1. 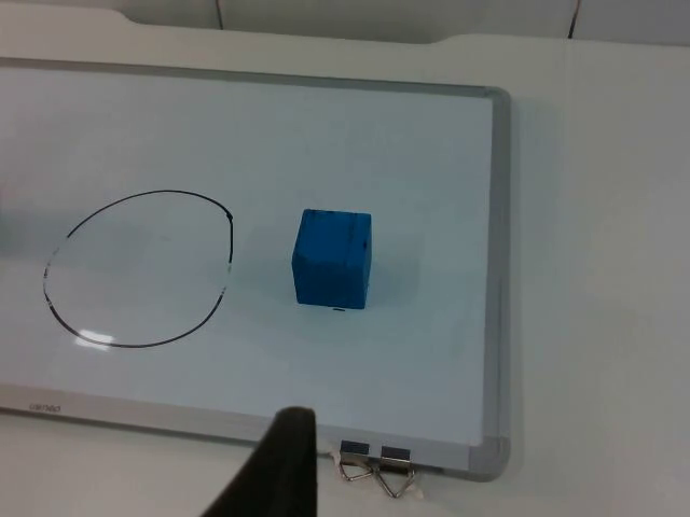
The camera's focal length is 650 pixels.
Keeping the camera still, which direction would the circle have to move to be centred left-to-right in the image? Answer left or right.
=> Right.
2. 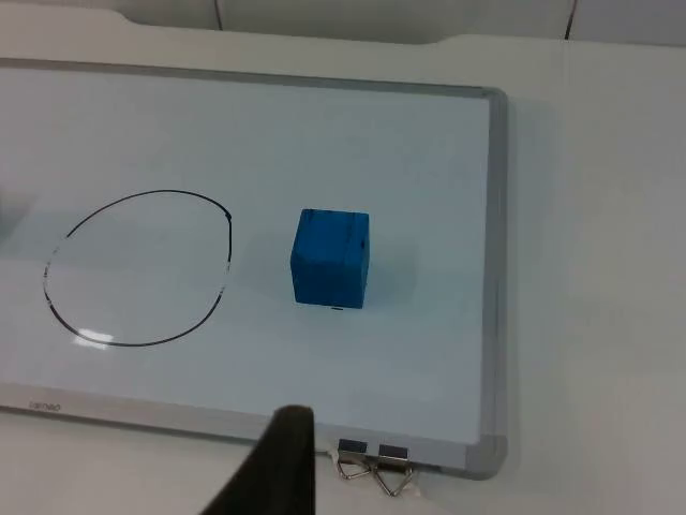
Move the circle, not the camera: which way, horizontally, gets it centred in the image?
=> Right.
